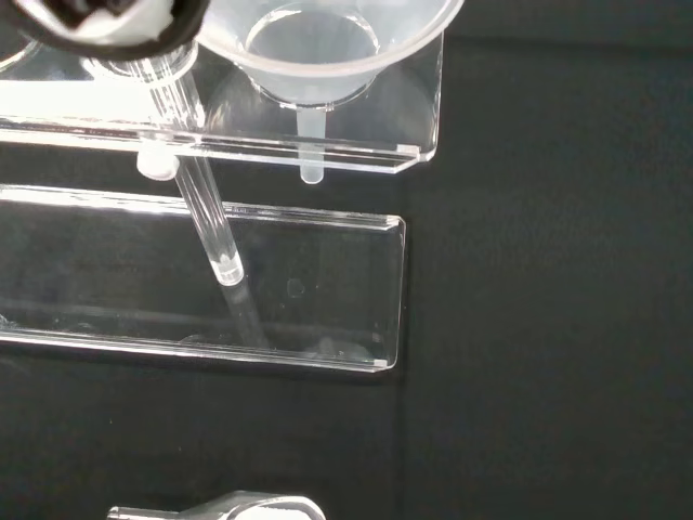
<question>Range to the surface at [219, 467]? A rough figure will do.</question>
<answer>34 cm.</answer>
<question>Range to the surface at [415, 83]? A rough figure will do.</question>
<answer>21 cm.</answer>
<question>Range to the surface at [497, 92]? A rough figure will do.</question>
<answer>45 cm.</answer>
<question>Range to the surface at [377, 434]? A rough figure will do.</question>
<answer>35 cm.</answer>
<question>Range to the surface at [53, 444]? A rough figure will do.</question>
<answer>34 cm.</answer>
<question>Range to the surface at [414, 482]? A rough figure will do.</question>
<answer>34 cm.</answer>
